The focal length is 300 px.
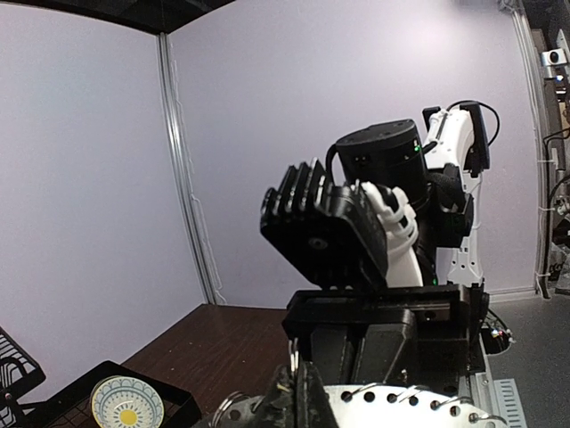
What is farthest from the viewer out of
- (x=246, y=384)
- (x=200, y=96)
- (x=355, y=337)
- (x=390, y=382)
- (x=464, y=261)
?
(x=200, y=96)

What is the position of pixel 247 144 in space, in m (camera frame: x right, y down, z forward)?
(-0.132, -0.222, 0.820)

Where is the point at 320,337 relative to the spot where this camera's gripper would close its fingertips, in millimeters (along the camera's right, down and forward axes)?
(12, 3, 44)

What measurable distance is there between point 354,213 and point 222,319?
0.820 m

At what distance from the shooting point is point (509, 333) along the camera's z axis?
483mm

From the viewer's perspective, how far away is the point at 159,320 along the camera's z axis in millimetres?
788

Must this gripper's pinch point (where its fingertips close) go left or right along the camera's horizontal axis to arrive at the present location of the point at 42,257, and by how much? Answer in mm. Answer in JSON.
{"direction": "left", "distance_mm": 548}

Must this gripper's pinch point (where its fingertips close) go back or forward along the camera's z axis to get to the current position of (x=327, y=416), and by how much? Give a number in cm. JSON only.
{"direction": "back", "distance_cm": 3.2}

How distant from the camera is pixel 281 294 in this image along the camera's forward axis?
89.9 centimetres

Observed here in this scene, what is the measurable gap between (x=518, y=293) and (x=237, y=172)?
84.7 cm

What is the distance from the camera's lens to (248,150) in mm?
823

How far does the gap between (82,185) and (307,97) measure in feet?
1.997

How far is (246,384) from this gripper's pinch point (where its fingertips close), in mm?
519

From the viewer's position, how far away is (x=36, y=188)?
0.488 metres

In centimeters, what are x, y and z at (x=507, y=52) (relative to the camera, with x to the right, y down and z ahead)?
(49.9, -39.8, 49.9)

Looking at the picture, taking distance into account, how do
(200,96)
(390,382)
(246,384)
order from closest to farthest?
(390,382) → (246,384) → (200,96)

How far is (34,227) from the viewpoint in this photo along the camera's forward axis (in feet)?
1.571

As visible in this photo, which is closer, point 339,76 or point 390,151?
point 390,151

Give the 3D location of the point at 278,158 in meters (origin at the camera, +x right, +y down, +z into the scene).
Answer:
(-0.041, -0.173, 0.791)

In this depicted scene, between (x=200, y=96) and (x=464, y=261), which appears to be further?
(x=200, y=96)

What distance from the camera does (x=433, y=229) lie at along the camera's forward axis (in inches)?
8.74

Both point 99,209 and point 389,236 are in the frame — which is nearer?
point 389,236

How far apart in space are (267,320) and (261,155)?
17.80 inches

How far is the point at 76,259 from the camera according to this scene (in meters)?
0.572

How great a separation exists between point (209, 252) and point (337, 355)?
2.945 feet

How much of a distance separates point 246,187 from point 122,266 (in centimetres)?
41.2

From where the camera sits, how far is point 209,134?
85.9 centimetres
